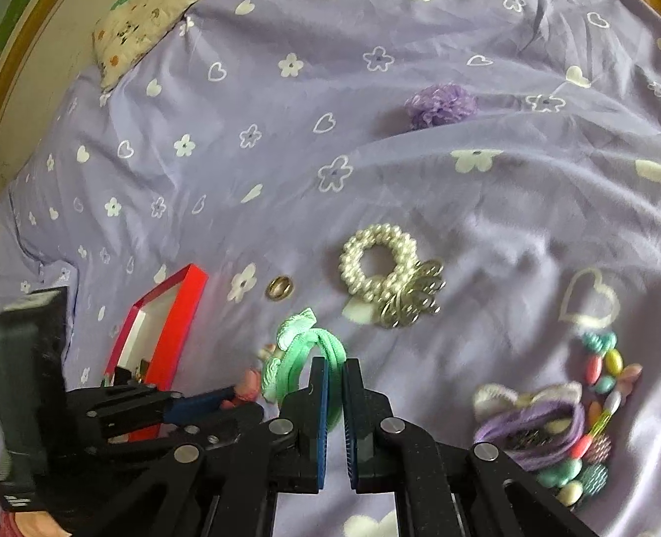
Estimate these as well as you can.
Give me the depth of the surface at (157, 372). Looks like 255 mm.
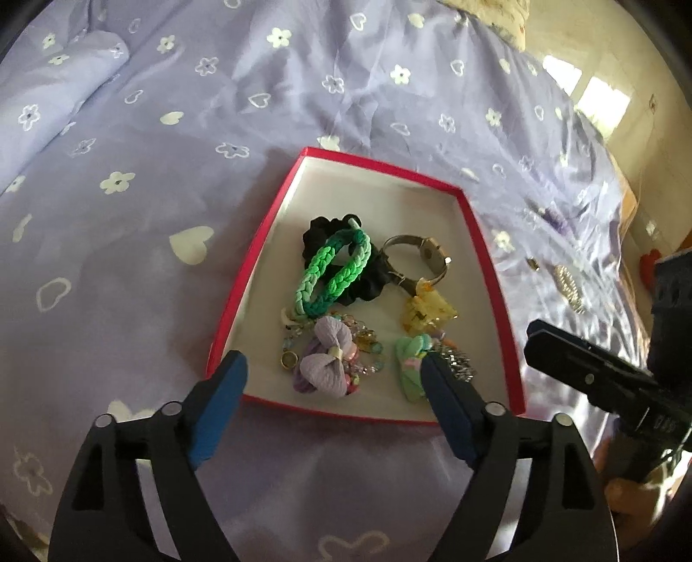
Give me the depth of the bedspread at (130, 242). Looks like 171 mm.
